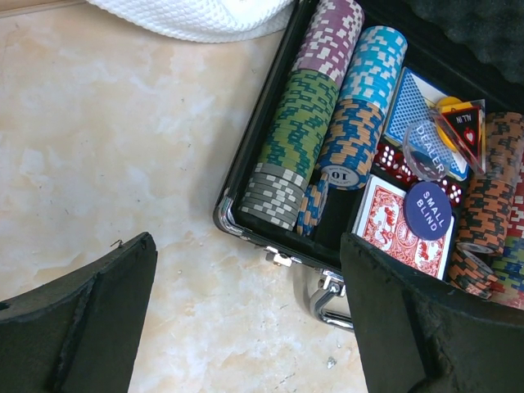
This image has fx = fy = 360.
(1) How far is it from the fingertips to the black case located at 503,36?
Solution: approx. 11.0 inches
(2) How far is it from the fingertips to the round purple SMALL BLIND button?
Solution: approx. 7.8 inches
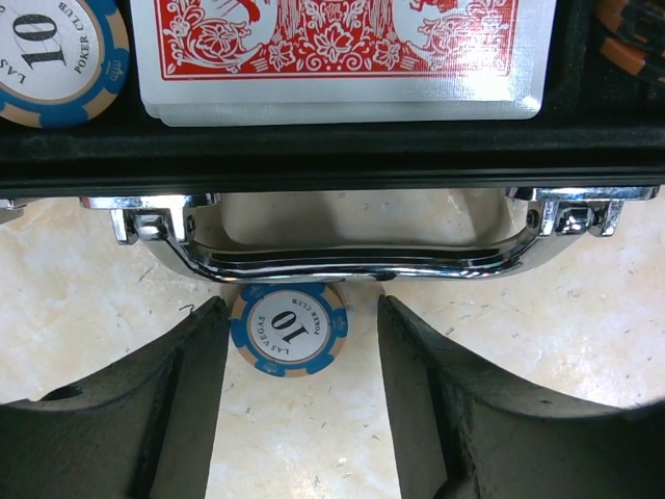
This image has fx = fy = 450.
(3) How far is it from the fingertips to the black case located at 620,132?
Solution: approx. 3.8 inches
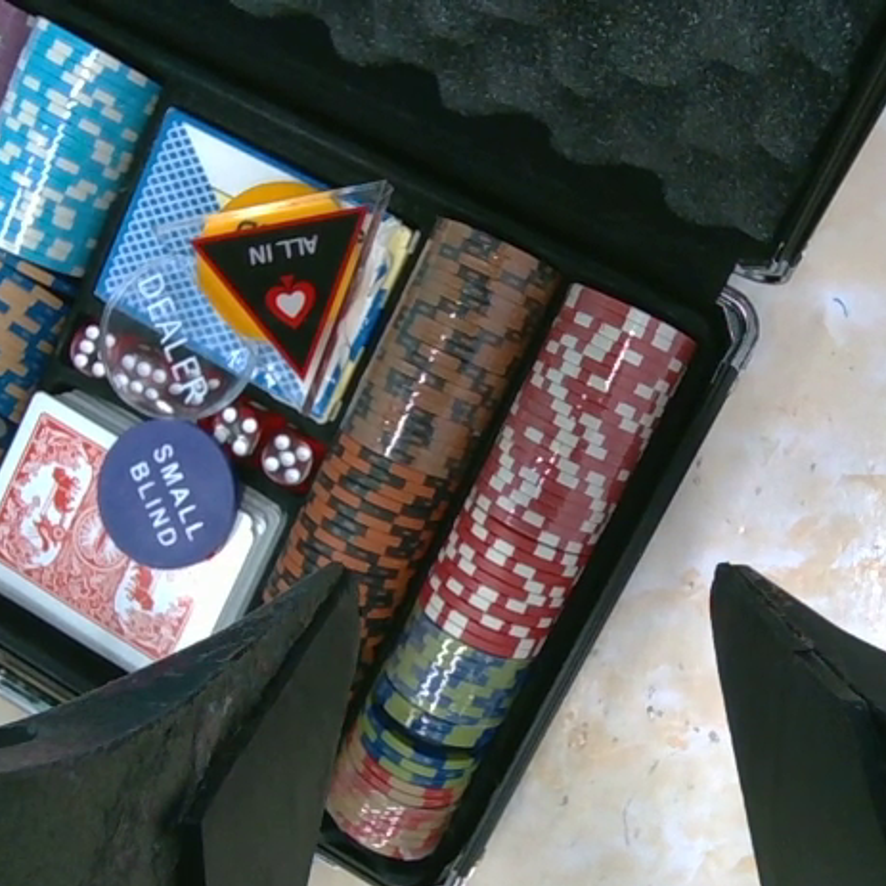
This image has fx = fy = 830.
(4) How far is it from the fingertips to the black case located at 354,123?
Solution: approx. 6.3 inches
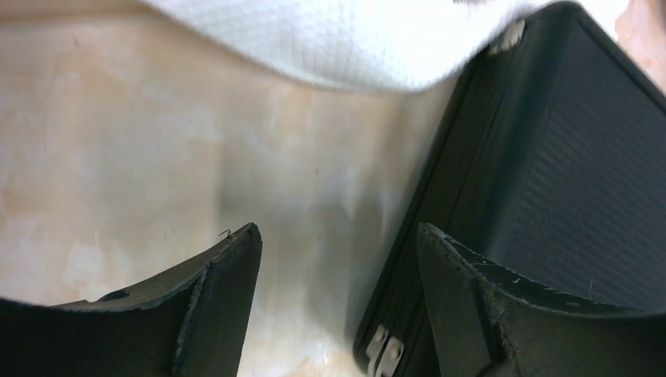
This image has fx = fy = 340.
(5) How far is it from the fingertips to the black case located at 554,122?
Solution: approx. 4.3 inches
